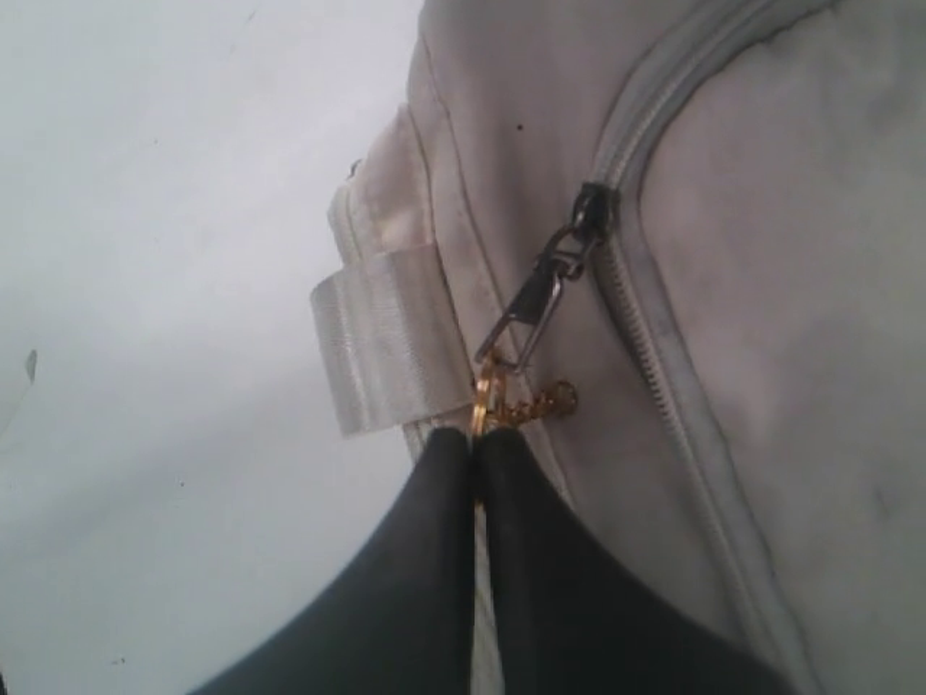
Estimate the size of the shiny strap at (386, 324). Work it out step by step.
True size ≈ 3.9 cm
Edge pixels: (370, 258), (410, 421)
Apparent size = √((410 − 370)² + (421 − 258)²) = 168 px
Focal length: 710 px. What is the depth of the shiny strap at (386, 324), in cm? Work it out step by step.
Depth = focal length × true size ÷ apparent size = 710 × 3.9 ÷ 168 = 16.5 cm
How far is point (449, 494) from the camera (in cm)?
9.7
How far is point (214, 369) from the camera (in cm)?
32.5
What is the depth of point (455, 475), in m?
0.103
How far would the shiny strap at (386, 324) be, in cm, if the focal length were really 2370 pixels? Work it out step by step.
Depth = focal length × true size ÷ apparent size = 2370 × 3.9 ÷ 168 = 55.0 cm
